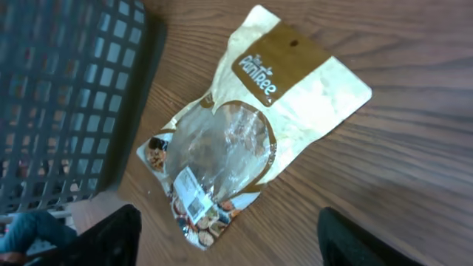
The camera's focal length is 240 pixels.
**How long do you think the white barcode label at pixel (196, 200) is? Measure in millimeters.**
Approximately 49 millimeters.

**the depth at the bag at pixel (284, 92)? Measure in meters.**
Approximately 0.193 meters.

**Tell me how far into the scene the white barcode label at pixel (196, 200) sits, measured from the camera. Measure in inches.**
It's about 9.4 inches away.

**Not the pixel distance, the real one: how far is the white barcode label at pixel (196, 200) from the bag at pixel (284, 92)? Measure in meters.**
Just about 0.135 meters.

